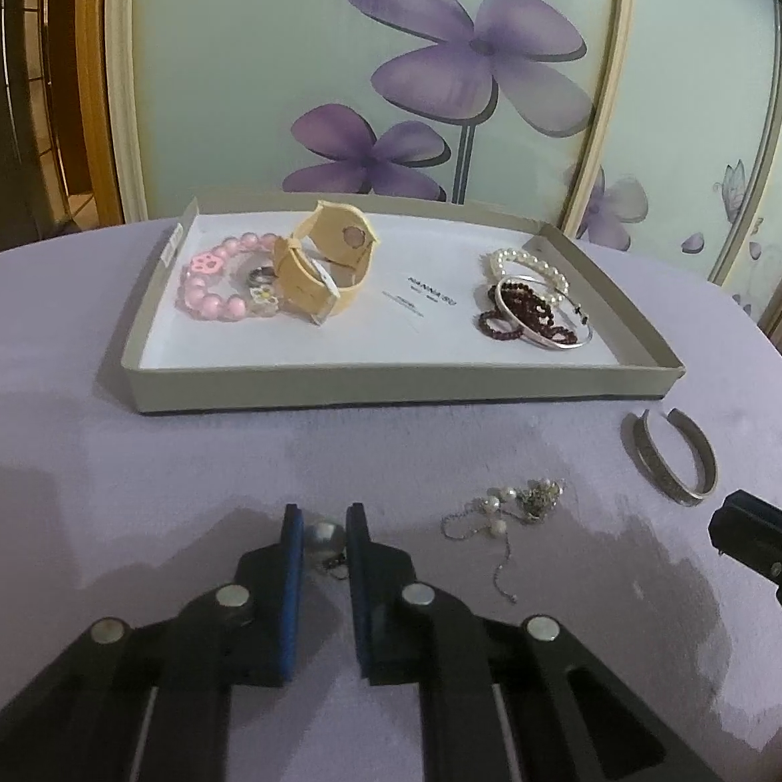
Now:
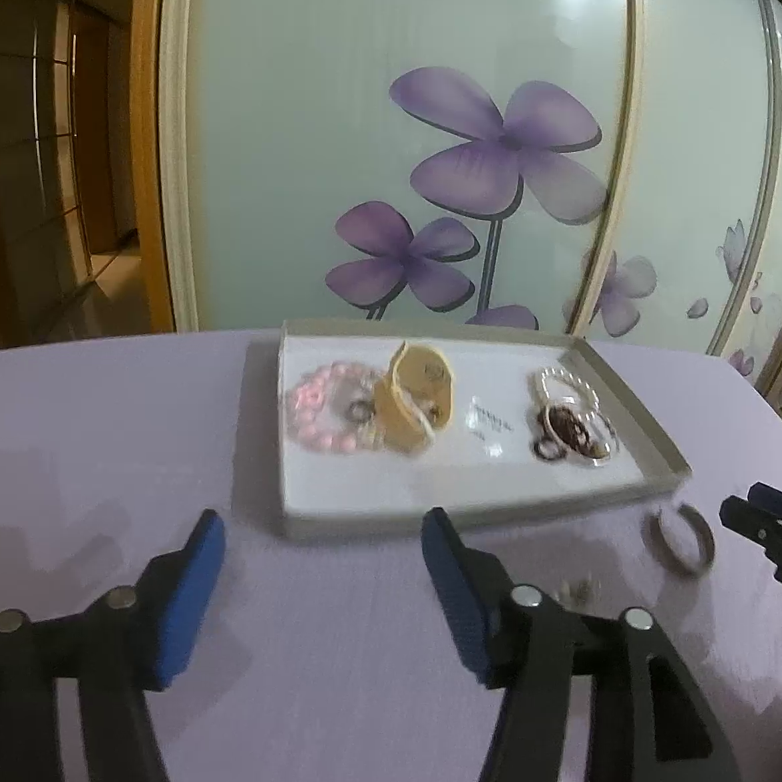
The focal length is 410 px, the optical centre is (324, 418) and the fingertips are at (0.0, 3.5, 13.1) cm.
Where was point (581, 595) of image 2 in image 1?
[533, 501]
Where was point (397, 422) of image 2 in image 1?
[293, 278]
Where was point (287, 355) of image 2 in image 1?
[196, 232]
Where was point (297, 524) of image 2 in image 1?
[140, 384]
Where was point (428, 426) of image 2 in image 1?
[332, 283]
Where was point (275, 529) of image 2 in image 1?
[129, 398]
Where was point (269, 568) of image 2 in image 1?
[114, 442]
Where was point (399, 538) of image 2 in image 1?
[288, 409]
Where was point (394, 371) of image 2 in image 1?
[303, 234]
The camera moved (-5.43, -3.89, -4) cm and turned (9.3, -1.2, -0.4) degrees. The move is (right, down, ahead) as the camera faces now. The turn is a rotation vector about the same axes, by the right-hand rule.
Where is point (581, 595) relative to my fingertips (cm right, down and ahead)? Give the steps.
Same point in image 1: (533, 501)
Lens distortion: too large to triangulate
Depth ≈ 17.5 cm
Right of the camera ≈ 13.9 cm
Down from the camera ≈ 9.6 cm
From the fingertips = (right, down, depth) - fingertips = (13.9, 9.6, 17.5) - (0.0, 3.5, 13.1) = (13.9, 6.1, 4.4) cm
Would closing now pinch that exact spot? no
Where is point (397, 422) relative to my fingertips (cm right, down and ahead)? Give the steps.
Same point in image 1: (293, 278)
Lens distortion: small
Corrected for the turn = (293, 278) rotated by (-9.3, 1.2, 0.4) degrees = (303, 349)
Disparity in x = 303 - 397 = -94 px
Pixels from centre = 303 - 324 = -21 px
Depth = (focal length · move right - pixels from centre · move ahead) / disparity = (410 · (-5.43) - (-21) · (-4)) / (-94) = (-2226.3 - 84) / (-94) = -2310.3 / (-94) = 24.6 cm
Right of the camera = (x - centre x) · depth / focal length = (397 - 324) · 24.6 / 410 = 4.4 cm
Down from the camera = (y - centre y) · depth / focal length = (422 - 418) · 24.6 / 410 = 0.2 cm
From the fingertips = (right, down, depth) - fingertips = (4.4, 0.2, 24.6) - (0.0, 3.5, 13.1) = (4.4, -3.3, 11.5) cm
Would closing now pinch that exact spot? no
